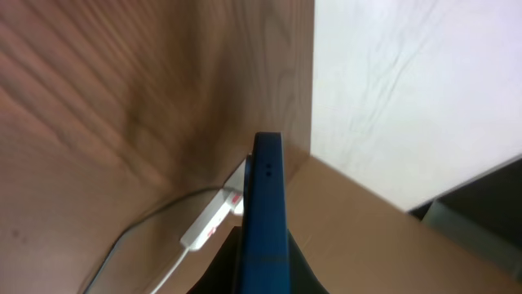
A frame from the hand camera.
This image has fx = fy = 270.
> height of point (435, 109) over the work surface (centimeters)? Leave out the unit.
22.8
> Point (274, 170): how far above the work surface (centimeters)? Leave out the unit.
17.0
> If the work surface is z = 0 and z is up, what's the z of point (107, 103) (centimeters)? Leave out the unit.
0.0
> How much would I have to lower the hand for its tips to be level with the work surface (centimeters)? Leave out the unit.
17.9
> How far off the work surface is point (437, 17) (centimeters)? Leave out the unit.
16.5
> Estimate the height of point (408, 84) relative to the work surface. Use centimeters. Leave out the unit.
17.4
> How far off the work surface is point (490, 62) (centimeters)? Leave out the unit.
24.0
